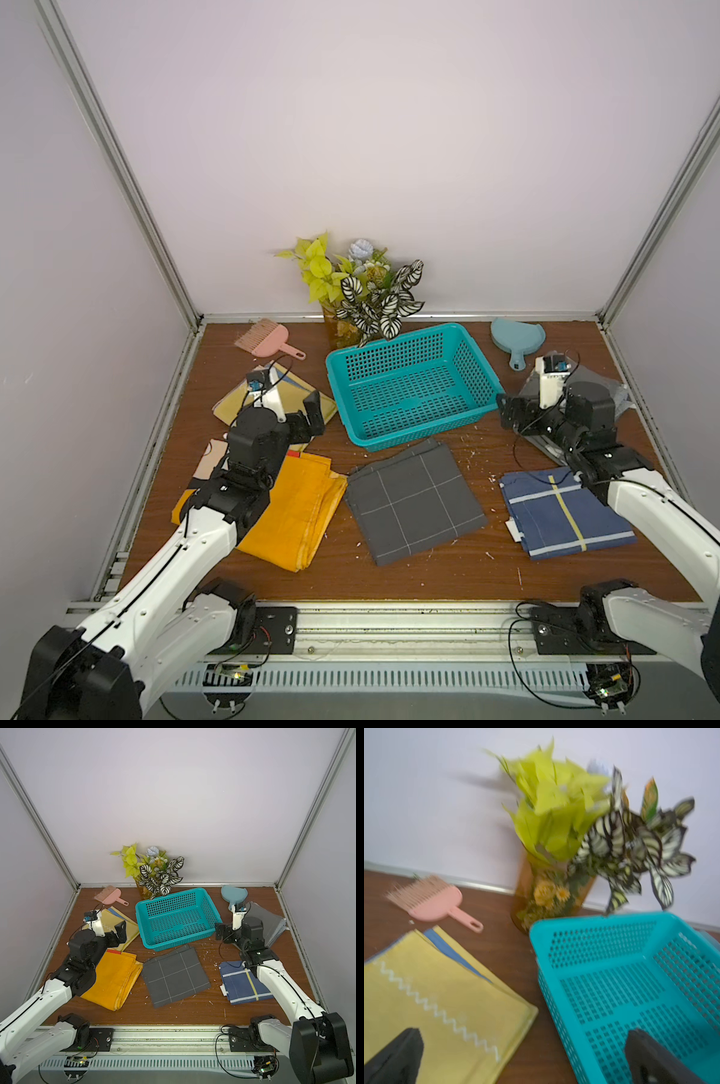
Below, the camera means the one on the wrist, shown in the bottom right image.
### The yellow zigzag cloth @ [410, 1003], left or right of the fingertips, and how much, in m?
0.157 left

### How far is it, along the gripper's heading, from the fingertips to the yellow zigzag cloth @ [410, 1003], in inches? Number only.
5.3

